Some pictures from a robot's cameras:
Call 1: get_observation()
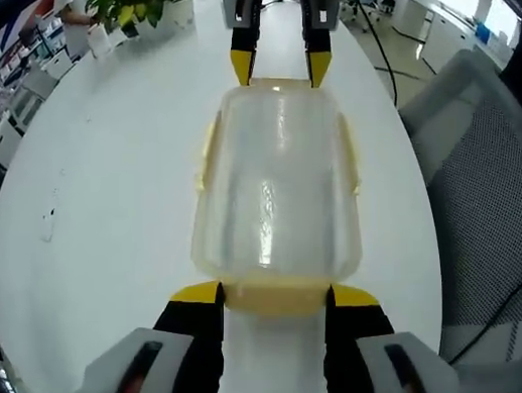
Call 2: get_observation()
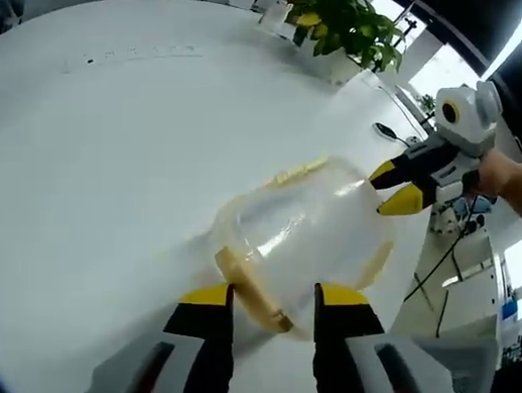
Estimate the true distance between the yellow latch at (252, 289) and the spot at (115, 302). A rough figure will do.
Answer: 0.12 meters
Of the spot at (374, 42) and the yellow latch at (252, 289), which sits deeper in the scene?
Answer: The spot at (374, 42)
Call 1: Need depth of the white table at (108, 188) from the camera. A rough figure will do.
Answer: 0.25 meters
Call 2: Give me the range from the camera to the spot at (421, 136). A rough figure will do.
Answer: 0.98 meters
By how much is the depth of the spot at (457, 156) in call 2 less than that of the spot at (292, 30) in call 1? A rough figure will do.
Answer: 0.26 meters
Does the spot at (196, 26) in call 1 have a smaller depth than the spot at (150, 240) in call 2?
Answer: Nope
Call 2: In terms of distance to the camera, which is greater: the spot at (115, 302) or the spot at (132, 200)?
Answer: The spot at (132, 200)
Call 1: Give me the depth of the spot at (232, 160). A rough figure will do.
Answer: 0.21 meters
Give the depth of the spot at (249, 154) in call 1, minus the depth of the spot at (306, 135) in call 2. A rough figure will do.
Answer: -0.14 meters
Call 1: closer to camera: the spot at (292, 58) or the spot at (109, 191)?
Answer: The spot at (109, 191)
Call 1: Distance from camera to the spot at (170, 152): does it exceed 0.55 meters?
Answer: Nope
